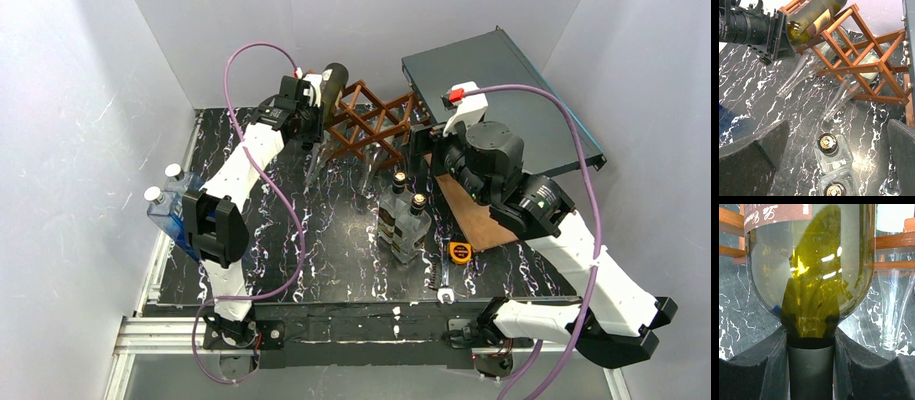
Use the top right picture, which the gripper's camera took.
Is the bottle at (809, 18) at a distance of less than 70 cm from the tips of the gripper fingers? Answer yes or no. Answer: yes
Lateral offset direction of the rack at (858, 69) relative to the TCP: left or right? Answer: right
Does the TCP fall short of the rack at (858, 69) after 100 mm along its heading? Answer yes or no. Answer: yes
